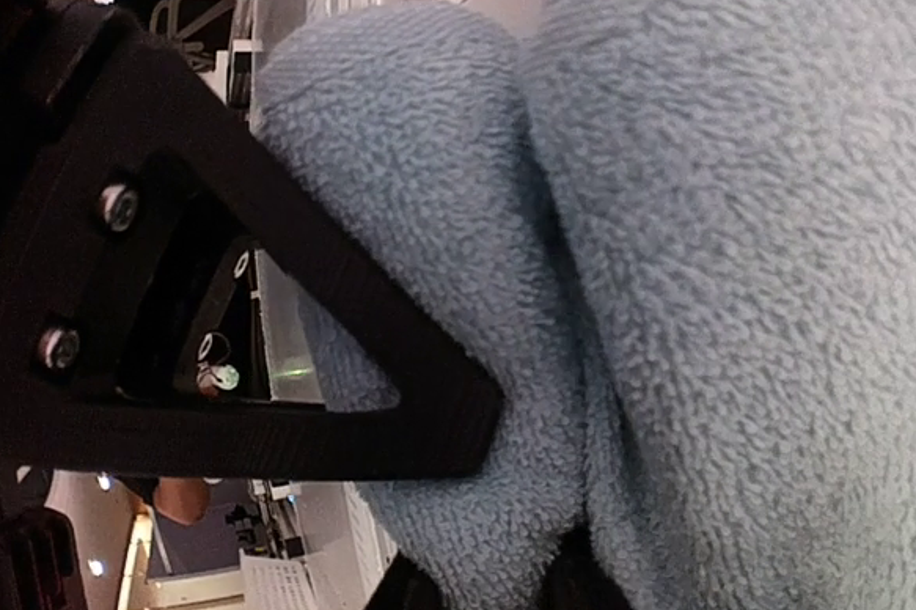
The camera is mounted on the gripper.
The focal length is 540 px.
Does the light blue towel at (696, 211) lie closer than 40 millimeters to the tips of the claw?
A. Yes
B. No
B
